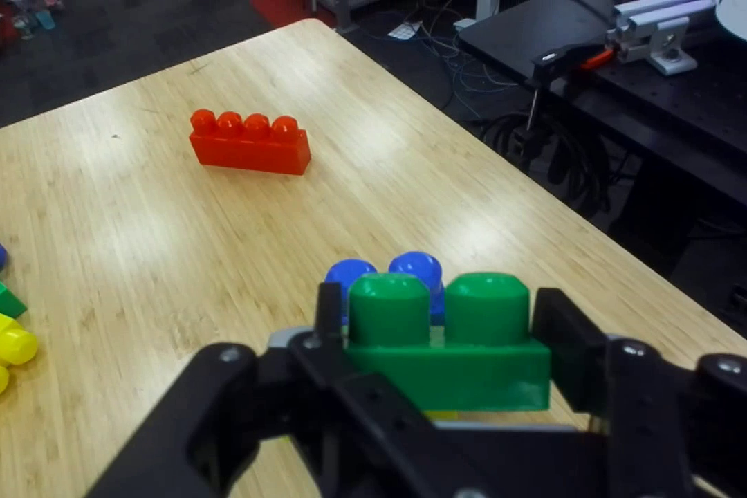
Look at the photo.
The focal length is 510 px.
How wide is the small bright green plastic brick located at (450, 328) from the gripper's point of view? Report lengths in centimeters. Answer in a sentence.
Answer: My estimate is 2.5 centimeters.
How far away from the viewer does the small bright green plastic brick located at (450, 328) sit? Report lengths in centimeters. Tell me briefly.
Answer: Estimated at 15.9 centimeters.
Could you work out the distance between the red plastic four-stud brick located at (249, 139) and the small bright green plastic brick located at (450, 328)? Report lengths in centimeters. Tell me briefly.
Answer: Close to 43.4 centimeters.
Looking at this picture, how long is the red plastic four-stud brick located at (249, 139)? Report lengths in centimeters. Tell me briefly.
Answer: Best guess, 13.5 centimeters.
